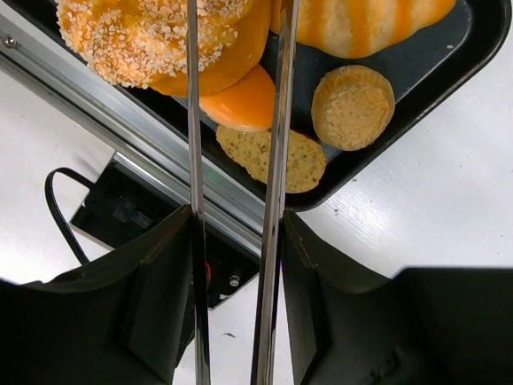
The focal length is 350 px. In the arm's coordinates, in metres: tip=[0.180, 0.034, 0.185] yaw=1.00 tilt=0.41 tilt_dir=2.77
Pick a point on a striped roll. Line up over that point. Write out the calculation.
Striped roll: pixel (366, 8)
Where the gripper would land: (258, 119)
Gap right in the image ≈ 0.070 m
Gap up in the image ≈ 0.076 m
Image right, in the arm's axes = (cos(yaw), sin(yaw)) = (cos(1.00), sin(1.00)) = (0.540, 0.841)
Image up, in the arm's axes = (-sin(yaw), cos(yaw)) = (-0.841, 0.540)
Move = gap right * image right + gap up * image up = 0.070 * (0.540, 0.841) + 0.076 * (-0.841, 0.540) = (-0.026, 0.100) m
Target = tip + move = (0.180, 0.034) + (-0.026, 0.100) = (0.154, 0.134) m
Distance to move = sqrt((-0.026)^2 + 0.100^2) = 0.103 m
Lined up to begin with (within 0.02 m)? 0.103 >= 0.02, so no
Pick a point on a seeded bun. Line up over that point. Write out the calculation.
Seeded bun: pixel (128, 21)
Where the gripper would land: (258, 119)
Gap right in the image ≈ -0.068 m
Gap up in the image ≈ 0.071 m
Image right, in the arm's axes = (cos(yaw), sin(yaw)) = (cos(1.00), sin(1.00)) = (0.540, 0.841)
Image up, in the arm's axes = (-sin(yaw), cos(yaw)) = (-0.841, 0.540)
Move = gap right * image right + gap up * image up = -0.068 * (0.540, 0.841) + 0.071 * (-0.841, 0.540) = (-0.096, -0.019) m
Target = tip + move = (0.180, 0.034) + (-0.096, -0.019) = (0.084, 0.015) m
Distance to move = sqrt((-0.096)^2 + (-0.019)^2) = 0.098 m
Lined up to begin with (within 0.02 m)? 0.098 >= 0.02, so no
